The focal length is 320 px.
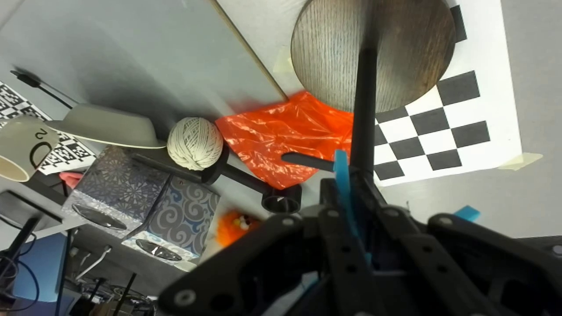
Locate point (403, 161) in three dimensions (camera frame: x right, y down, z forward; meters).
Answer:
(0.178, 0.004, 0.474)

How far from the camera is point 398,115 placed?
413mm

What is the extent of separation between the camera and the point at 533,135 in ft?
1.301

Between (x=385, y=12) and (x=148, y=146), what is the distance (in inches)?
13.36

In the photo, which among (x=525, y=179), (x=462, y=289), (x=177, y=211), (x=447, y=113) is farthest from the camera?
(x=177, y=211)

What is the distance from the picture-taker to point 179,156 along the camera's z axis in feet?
1.532

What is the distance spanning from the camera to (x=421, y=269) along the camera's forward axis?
8.9 centimetres

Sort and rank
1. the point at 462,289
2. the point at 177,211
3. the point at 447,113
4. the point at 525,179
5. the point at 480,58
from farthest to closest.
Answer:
the point at 177,211 → the point at 525,179 → the point at 447,113 → the point at 480,58 → the point at 462,289

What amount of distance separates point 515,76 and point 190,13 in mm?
361

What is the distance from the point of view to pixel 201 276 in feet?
0.303

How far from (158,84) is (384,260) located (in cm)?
42.5

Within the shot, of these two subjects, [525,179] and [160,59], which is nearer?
[160,59]

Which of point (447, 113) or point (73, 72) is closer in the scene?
point (447, 113)

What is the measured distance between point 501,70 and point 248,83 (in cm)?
28.9

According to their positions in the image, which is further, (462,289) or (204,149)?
(204,149)

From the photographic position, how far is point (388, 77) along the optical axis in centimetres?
34.1

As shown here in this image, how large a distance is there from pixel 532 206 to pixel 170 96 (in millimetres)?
572

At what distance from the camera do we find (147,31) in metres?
0.394

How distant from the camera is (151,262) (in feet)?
12.651

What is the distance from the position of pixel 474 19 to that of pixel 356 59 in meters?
0.114

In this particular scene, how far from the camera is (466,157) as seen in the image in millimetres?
443

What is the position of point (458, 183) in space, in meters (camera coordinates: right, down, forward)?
(0.267, 0.038, 0.488)

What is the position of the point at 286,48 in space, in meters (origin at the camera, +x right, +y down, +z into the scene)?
(0.005, -0.128, 0.376)
